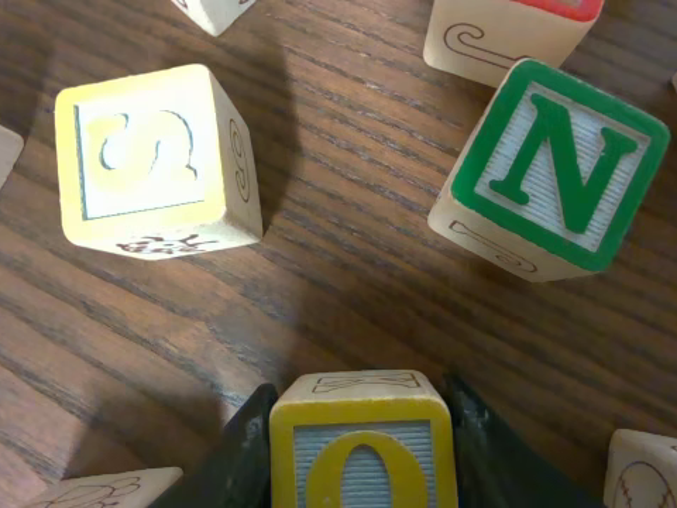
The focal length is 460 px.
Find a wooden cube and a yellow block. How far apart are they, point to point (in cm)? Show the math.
Wooden cube: at (550, 178), depth ≈ 7.8 cm
Yellow block: at (361, 445), depth ≈ 7.4 cm
Offset across the image ≈ 5.4 cm
Depth offset = 7.8 − 7.4 = 0.4 cm
Total distance = √(offset across the image² + depth offset²) = √(5.4² + 0.4²) = 5.4 cm
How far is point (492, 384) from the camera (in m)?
0.10
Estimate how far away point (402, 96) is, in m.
0.11
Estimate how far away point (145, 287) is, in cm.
10.9
